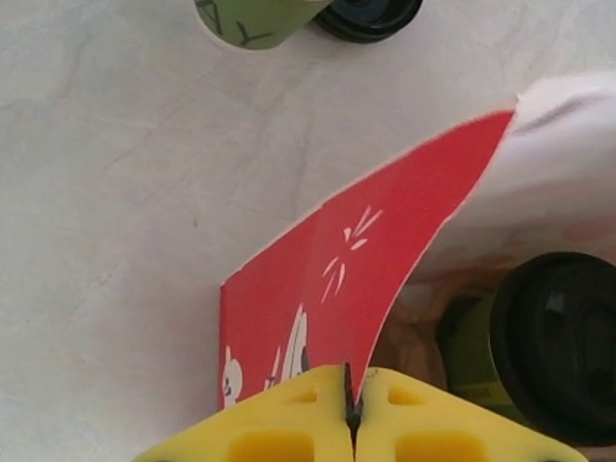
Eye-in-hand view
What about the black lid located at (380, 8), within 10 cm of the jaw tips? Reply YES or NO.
NO
